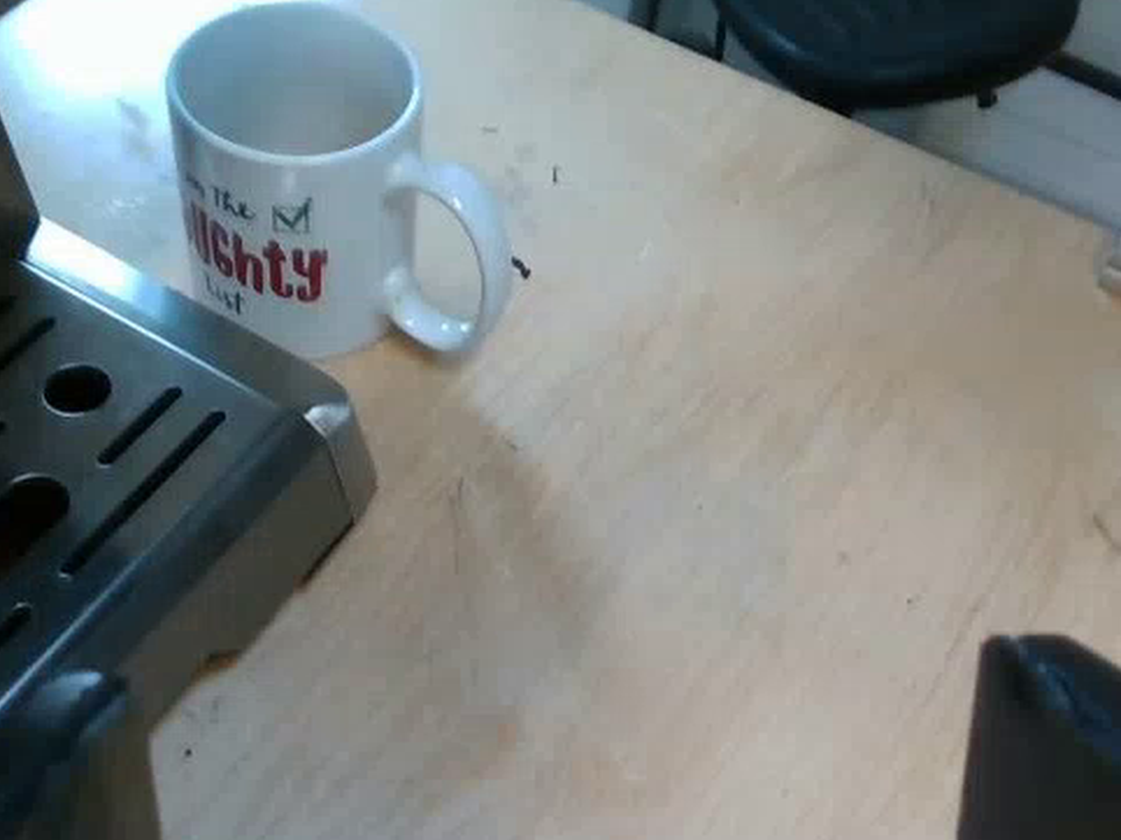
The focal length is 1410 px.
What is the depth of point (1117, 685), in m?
0.105
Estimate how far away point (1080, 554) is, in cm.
48.4
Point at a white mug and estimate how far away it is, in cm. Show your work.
Location: (294, 98)
Opposite edges: (314, 4), (363, 342)
Size in the image = √((363 − 314)² + (342 − 4)²) = 342 px
Real size ≈ 11.5 cm
Distance from the camera = focal length × real size ÷ size in the image = 1410 × 11.5 ÷ 342 = 47.4 cm
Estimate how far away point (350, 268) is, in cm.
46.7
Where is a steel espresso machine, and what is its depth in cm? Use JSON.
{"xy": [45, 487], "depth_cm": 39.1}
